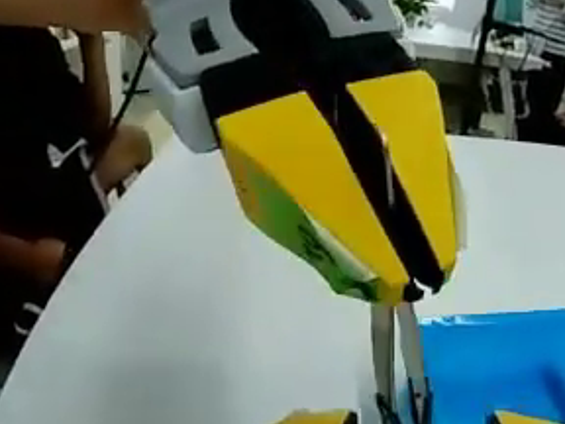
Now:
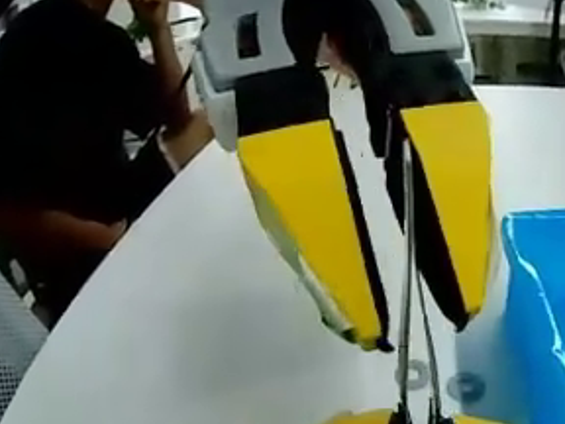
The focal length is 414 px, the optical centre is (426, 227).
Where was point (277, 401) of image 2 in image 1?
out of view
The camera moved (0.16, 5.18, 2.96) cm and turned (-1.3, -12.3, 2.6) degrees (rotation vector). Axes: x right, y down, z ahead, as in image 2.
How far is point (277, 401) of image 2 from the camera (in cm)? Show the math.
In image 1: out of view, so can't triangulate
Estimated depth ≈ 16.1 cm
